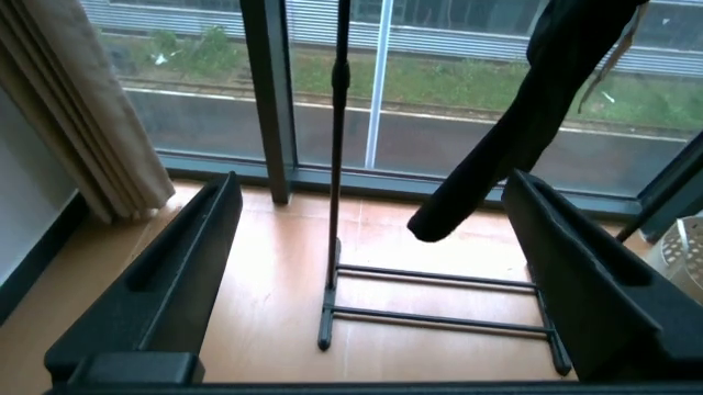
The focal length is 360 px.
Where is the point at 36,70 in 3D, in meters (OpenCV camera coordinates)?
(-0.885, -0.359, 1.019)

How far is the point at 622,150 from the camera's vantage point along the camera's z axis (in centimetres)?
130.0

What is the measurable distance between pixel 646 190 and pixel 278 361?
155.9 cm

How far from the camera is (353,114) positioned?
1.31m

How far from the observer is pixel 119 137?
1177mm

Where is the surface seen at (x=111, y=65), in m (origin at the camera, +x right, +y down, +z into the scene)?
(-0.715, -0.399, 1.082)

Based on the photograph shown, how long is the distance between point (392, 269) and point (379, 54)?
72.9 cm

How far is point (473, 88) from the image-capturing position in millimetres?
1168

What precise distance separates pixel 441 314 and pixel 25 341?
132.8 cm

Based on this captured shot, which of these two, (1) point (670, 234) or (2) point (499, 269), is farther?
(2) point (499, 269)

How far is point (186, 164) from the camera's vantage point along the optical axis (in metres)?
1.50

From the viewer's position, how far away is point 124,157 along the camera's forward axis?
1235 mm

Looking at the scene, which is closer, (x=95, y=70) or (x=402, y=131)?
(x=95, y=70)

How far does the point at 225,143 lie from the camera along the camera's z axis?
4.858ft

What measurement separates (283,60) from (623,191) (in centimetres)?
144.0

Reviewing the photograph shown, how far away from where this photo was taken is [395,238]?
1.38m

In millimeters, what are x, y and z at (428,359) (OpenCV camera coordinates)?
(259, 515, 1121)

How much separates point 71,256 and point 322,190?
3.168 feet

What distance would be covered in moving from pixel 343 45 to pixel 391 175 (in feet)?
3.14

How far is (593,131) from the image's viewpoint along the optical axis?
124.6 cm
